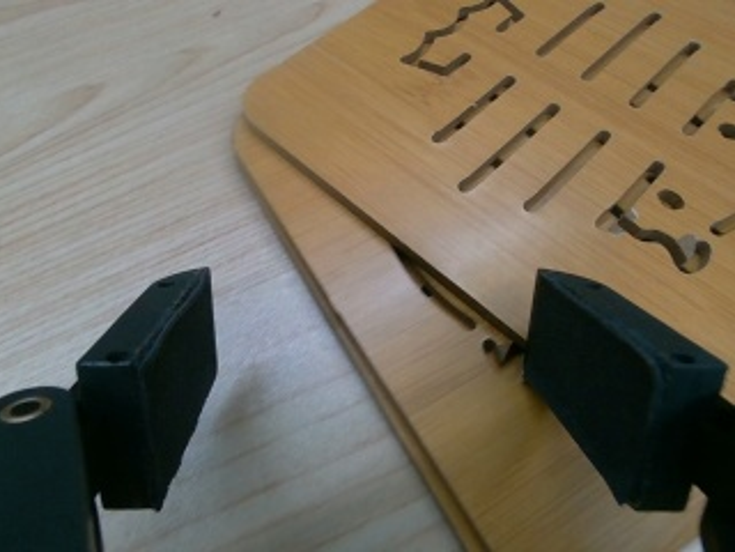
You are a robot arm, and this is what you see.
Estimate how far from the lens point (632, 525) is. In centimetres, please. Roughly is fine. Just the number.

9

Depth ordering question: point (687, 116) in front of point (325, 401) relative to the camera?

No

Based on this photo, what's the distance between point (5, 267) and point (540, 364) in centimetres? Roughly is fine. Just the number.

13

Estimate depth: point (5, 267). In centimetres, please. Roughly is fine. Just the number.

12

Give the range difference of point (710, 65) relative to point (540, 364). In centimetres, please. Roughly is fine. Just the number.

7

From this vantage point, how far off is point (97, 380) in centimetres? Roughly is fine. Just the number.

6

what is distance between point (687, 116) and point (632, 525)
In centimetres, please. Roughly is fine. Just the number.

12

